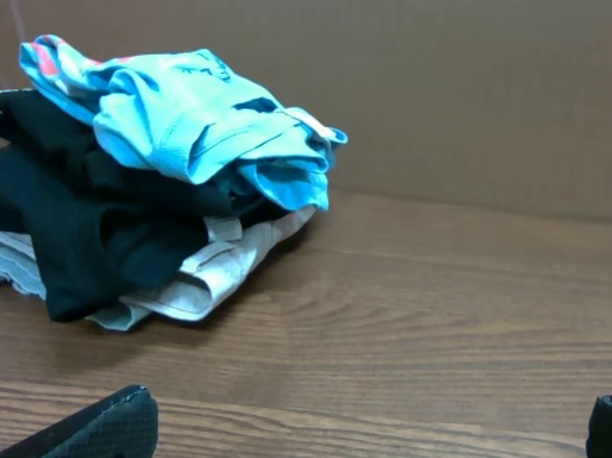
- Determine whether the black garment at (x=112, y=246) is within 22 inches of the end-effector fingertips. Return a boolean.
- True
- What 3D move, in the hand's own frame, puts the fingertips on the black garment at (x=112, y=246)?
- Left 6.6 inches, down 2.0 inches, forward 7.4 inches
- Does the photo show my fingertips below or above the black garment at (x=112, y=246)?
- Below
